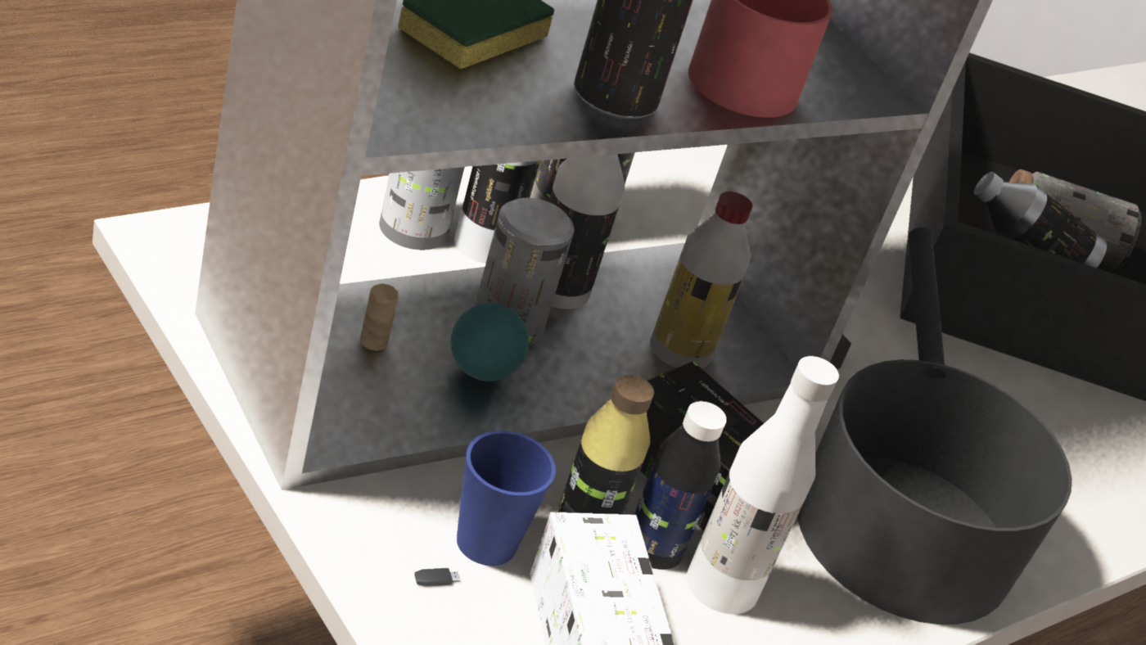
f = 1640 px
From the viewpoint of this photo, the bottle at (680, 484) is 1.25 m away.
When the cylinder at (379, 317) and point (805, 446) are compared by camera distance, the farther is the cylinder at (379, 317).
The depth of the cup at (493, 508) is 1.21 m.
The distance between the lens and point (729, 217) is 1.40 m.
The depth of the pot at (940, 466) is 1.47 m.
